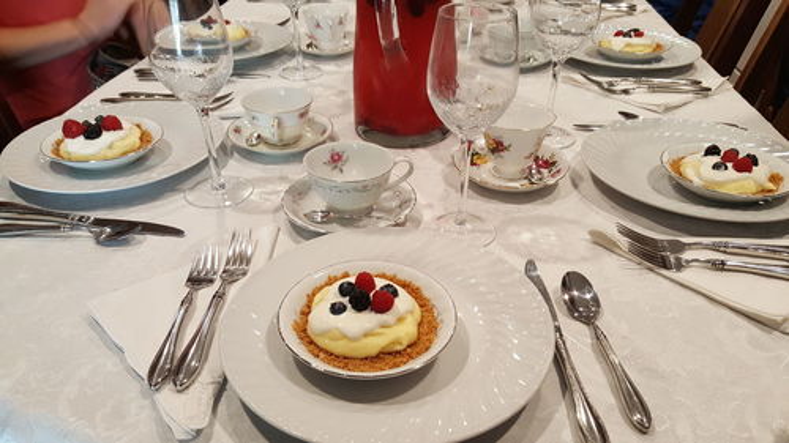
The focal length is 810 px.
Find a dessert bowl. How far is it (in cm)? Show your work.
Pixel: (374, 268)
Edges: (276, 319), (456, 314)
Size in the image = √((456 − 276)² + (319 − 314)²) = 180 px
Real size ≈ 15.3 cm
Depth = focal length × real size ÷ size in the image = 810 × 15.3 ÷ 180 = 68.8 cm
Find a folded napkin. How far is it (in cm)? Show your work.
Pixel: (153, 323)
Edges: (175, 437), (179, 268)
Size in the image = √((179 − 175)² + (437 − 268)²) = 169 px
Real size ≈ 14.9 cm
Depth = focal length × real size ÷ size in the image = 810 × 14.9 ÷ 169 = 71.4 cm
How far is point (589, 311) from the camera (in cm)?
74.1
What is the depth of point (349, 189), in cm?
83.4
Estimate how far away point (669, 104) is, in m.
1.14
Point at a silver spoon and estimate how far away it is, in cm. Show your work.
Pixel: (589, 316)
Edges: (567, 273), (647, 431)
Size in the image = √((647 − 567)² + (431 − 273)²) = 177 px
Real size ≈ 16.3 cm
Depth = focal length × real size ÷ size in the image = 810 × 16.3 ÷ 177 = 74.6 cm
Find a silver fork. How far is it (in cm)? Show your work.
Pixel: (207, 322)
Edges: (177, 390), (250, 230)
Size in the image = √((250 − 177)² + (390 − 230)²) = 176 px
Real size ≈ 15.1 cm
Depth = focal length × real size ÷ size in the image = 810 × 15.1 ÷ 176 = 69.5 cm
